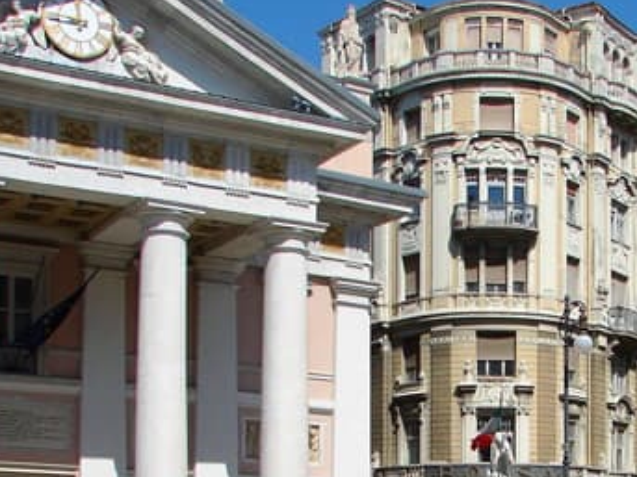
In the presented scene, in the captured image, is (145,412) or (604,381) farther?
(604,381)

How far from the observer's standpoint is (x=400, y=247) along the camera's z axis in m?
64.7

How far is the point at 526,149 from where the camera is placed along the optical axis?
62.6 m

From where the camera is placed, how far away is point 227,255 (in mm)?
35575

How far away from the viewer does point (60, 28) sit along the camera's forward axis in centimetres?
3116

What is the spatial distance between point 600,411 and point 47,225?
34419mm

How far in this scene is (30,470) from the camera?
109 feet

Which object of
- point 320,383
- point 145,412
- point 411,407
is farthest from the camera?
point 411,407

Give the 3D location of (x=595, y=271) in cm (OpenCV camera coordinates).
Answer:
(999, 120, 6482)

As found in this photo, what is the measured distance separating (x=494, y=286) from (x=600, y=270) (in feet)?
15.5

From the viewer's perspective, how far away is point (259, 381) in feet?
118

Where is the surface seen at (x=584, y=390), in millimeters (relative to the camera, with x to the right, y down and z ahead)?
(9472, 5432, 63994)

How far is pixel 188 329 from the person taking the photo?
3532cm

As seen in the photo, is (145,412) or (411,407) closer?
(145,412)

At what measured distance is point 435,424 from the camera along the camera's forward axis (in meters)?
62.3

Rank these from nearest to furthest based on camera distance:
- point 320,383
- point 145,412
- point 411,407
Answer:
point 145,412
point 320,383
point 411,407

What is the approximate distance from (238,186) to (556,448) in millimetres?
31586

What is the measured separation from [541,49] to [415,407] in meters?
13.5

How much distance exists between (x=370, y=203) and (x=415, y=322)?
26273 mm

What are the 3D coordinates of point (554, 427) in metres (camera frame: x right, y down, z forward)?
(8.16, 6.56, 62.12)

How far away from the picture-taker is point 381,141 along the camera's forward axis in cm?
6606

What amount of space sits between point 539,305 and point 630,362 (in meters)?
6.86

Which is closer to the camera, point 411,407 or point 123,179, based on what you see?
point 123,179
